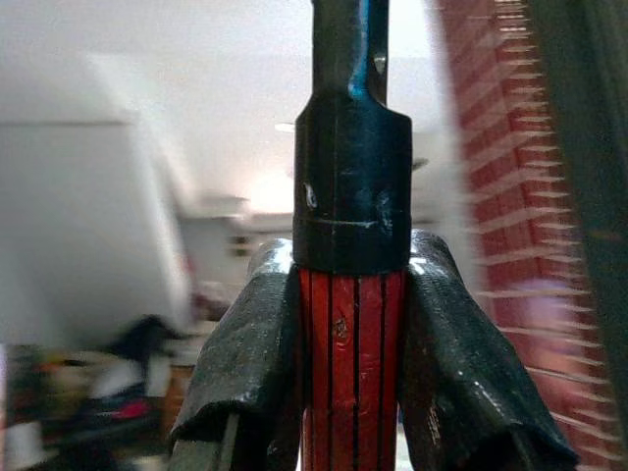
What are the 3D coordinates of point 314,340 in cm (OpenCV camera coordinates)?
(-0.1, 1.9, 7.3)

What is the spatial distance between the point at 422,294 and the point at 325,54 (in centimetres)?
4.3

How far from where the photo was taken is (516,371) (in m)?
0.057

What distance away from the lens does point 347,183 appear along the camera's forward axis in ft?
0.219

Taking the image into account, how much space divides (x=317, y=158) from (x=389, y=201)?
14 millimetres

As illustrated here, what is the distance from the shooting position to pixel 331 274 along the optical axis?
0.227 feet

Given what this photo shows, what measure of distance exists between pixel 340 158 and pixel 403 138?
12 millimetres

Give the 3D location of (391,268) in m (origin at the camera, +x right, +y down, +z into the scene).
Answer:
(0.013, 0.006, 0.069)

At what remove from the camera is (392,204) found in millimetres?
68

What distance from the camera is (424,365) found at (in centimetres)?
6.2

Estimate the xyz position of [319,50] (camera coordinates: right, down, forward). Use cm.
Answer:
(0.0, -3.1, 6.7)

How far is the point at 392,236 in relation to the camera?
69mm

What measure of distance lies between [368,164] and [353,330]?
1.13 inches

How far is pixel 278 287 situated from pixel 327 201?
17mm

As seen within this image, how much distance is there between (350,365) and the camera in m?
0.072

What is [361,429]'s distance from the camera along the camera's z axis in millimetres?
76

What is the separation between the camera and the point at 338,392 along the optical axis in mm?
74
